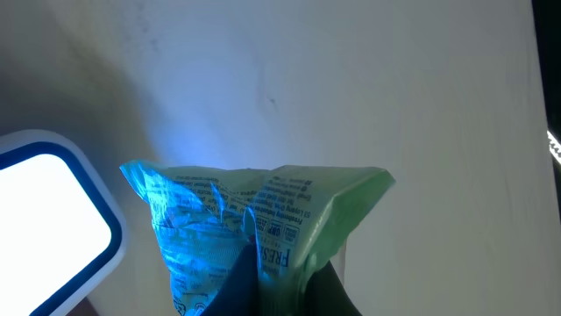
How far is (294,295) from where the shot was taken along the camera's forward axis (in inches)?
2.46

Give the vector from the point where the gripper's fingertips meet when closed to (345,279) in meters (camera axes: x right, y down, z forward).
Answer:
(0.053, 0.060, 0.125)

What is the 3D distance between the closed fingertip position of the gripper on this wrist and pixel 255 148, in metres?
0.11

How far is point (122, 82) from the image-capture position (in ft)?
0.61

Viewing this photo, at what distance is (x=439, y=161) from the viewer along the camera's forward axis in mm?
192

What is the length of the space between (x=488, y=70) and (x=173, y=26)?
0.653 feet

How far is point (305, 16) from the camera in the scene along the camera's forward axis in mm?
172

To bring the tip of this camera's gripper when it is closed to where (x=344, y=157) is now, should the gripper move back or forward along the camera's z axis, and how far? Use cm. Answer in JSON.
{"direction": "forward", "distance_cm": 9.9}

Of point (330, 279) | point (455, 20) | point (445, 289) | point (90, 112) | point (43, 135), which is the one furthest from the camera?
point (445, 289)

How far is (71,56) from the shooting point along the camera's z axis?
0.604 feet

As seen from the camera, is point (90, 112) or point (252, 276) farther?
point (90, 112)

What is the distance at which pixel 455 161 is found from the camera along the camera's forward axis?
0.19m

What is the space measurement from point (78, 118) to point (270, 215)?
183 millimetres

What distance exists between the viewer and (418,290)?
0.719 ft

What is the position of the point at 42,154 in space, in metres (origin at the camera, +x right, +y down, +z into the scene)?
(-0.122, -0.001, 0.146)

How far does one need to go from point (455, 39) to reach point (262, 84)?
12.1 centimetres

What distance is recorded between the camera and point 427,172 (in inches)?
7.66

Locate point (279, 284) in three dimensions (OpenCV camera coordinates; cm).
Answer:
(0.0, 3.0, 6.6)

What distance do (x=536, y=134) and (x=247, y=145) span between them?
0.625 ft

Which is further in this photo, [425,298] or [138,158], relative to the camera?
[425,298]

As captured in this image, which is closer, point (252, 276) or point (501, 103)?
point (252, 276)

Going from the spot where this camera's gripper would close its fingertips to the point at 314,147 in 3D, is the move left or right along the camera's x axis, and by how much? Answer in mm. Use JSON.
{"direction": "right", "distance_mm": 25}

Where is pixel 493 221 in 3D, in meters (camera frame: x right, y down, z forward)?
(0.154, 0.046, 0.202)

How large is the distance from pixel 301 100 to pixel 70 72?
0.507ft

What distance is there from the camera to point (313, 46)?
17.6 cm

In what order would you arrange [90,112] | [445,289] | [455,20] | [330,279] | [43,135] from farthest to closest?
[445,289], [90,112], [455,20], [43,135], [330,279]

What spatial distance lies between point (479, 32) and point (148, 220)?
0.839 feet
